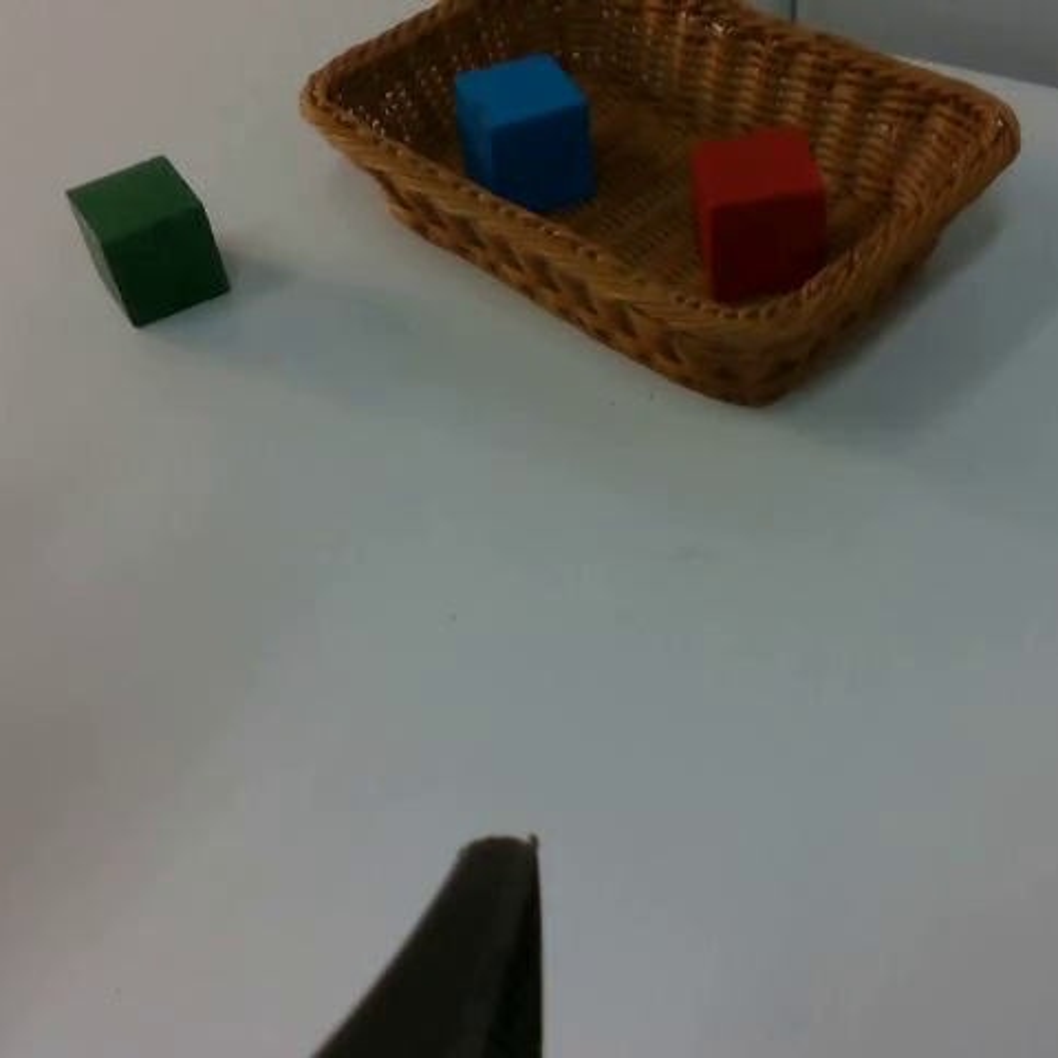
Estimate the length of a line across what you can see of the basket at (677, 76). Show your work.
True size ≈ 28.9 cm
Edges: (339, 57), (912, 267)
Size in pixels = √((912 − 339)² + (267 − 57)²) = 610 px
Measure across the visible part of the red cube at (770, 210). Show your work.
True size ≈ 5.3 cm
Edges: (698, 224), (826, 201)
Size in pixels = √((826 − 698)² + (224 − 201)²) = 130 px
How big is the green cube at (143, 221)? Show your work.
True size ≈ 6.6 cm
Edges: (122, 169), (178, 308)
Size in pixels = √((178 − 122)² + (308 − 169)²) = 150 px
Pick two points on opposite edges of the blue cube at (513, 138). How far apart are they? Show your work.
True size ≈ 6.2 cm
Edges: (463, 147), (589, 125)
Size in pixels = √((589 − 463)² + (147 − 125)²) = 128 px
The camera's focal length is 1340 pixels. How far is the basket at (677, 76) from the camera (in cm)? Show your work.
Depth = focal length × true size / size in pixels = 1340 × 28.9 / 610 = 63.5 cm
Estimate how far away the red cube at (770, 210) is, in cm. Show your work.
Depth = focal length × true size / size in pixels = 1340 × 5.3 / 130 = 54.6 cm
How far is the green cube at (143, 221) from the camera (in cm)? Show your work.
Depth = focal length × true size / size in pixels = 1340 × 6.6 / 150 = 59.0 cm
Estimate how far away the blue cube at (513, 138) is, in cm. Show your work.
Depth = focal length × true size / size in pixels = 1340 × 6.2 / 128 = 64.9 cm
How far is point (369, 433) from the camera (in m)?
0.57
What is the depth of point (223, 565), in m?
0.52
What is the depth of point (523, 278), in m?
0.60
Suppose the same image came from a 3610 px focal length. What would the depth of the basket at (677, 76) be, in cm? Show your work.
Depth = focal length × true size / size in pixels = 3610 × 28.9 / 610 = 171.0 cm
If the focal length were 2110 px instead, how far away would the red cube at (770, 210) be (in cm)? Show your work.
Depth = focal length × true size / size in pixels = 2110 × 5.3 / 130 = 86.0 cm
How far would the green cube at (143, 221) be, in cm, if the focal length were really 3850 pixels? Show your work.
Depth = focal length × true size / size in pixels = 3850 × 6.6 / 150 = 169.4 cm
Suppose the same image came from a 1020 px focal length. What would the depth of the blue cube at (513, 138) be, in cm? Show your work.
Depth = focal length × true size / size in pixels = 1020 × 6.2 / 128 = 49.4 cm
